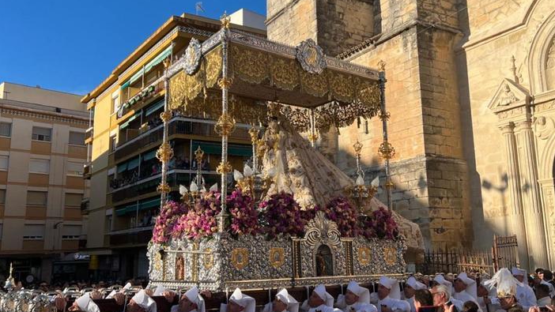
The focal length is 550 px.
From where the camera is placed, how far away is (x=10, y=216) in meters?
32.0

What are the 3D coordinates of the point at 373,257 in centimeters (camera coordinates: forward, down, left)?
(901, 166, -158)

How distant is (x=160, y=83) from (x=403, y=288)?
19.5 metres

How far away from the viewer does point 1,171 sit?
3224cm

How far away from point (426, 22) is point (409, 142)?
319 cm

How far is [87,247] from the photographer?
32.2 m

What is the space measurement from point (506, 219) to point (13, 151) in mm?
28814

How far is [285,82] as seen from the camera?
9.27 m

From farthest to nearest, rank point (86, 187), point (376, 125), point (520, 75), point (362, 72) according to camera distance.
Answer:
point (86, 187)
point (376, 125)
point (520, 75)
point (362, 72)

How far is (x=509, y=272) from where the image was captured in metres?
7.19

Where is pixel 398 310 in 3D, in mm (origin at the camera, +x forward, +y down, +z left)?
(7278, 2040, -1608)

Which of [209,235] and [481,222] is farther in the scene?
[481,222]

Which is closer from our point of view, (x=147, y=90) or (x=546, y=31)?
(x=546, y=31)

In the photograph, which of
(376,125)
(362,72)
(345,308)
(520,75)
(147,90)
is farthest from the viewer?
(147,90)

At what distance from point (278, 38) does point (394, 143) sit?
650cm

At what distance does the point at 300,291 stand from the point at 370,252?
1.92m

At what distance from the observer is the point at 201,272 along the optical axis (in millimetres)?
7611

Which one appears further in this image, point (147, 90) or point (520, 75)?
point (147, 90)

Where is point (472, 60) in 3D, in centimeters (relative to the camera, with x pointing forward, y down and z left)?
(1406, -249, -507)

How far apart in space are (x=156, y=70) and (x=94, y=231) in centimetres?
1010

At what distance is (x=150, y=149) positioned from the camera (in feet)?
84.8

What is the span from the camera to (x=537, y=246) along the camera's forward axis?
38.8 ft

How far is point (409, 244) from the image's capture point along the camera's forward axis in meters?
12.1
